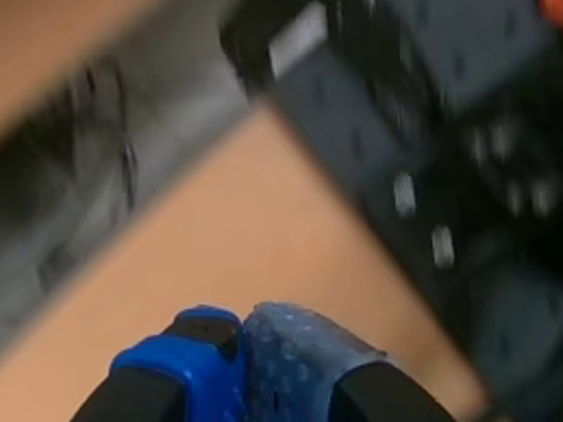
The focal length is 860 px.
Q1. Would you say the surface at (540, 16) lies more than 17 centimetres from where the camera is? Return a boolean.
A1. true

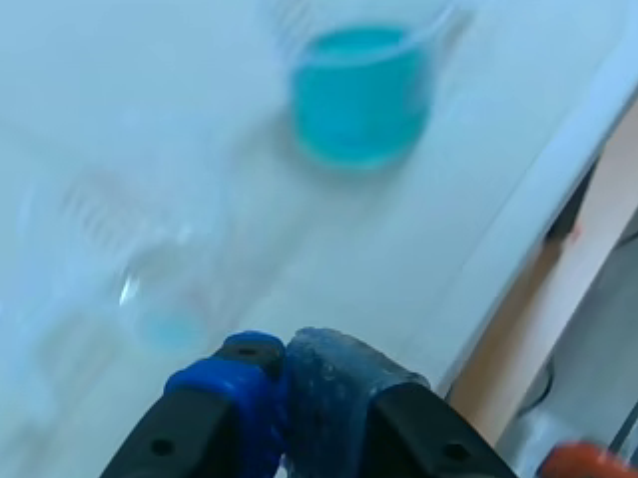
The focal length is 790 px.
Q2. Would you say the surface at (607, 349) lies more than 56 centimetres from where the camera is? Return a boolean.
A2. true

